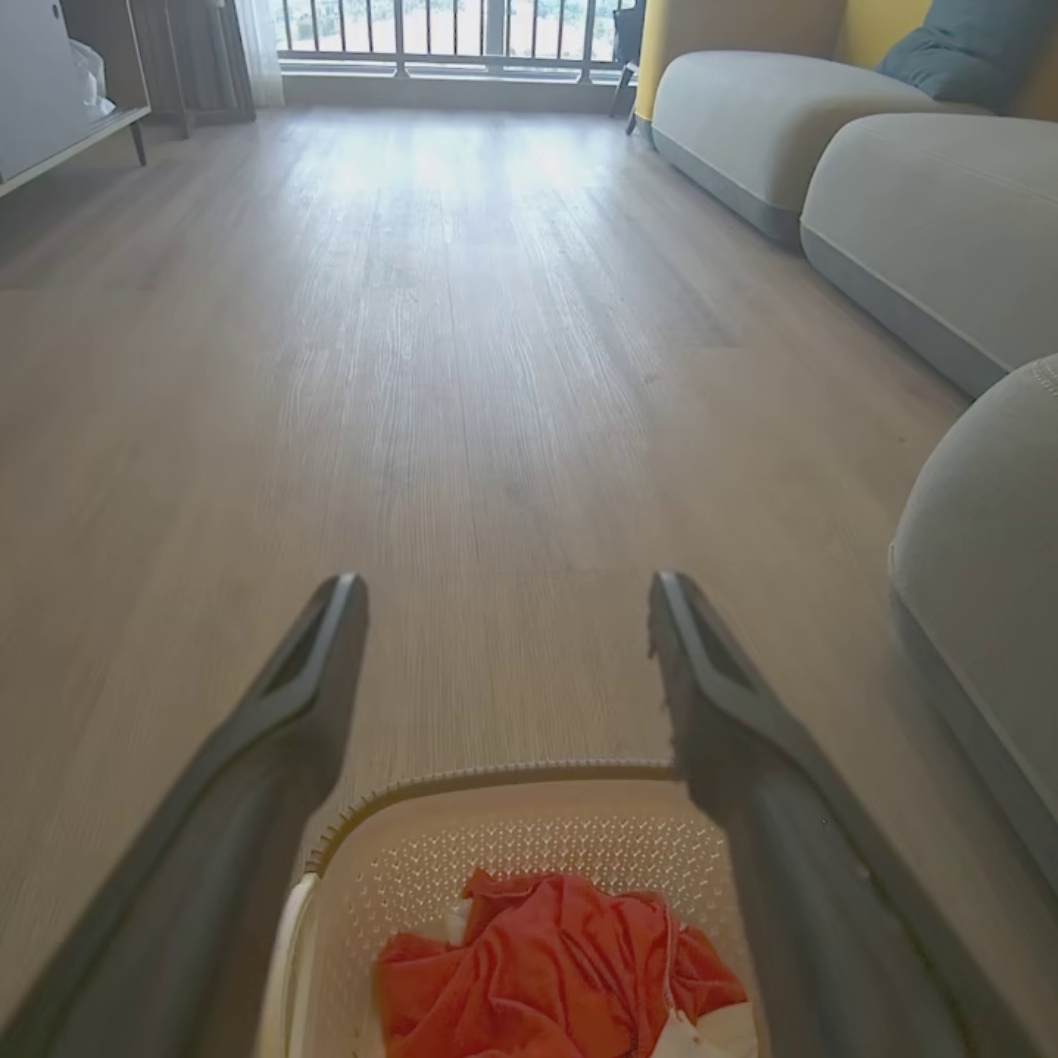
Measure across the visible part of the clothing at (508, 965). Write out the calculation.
Actual span ≈ 22.2 cm
Opposite edges: (377, 965), (724, 965)
Span in the image = 724 - 377 = 347 px
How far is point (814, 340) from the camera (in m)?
1.373
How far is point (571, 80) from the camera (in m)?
3.260
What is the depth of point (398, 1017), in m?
0.440
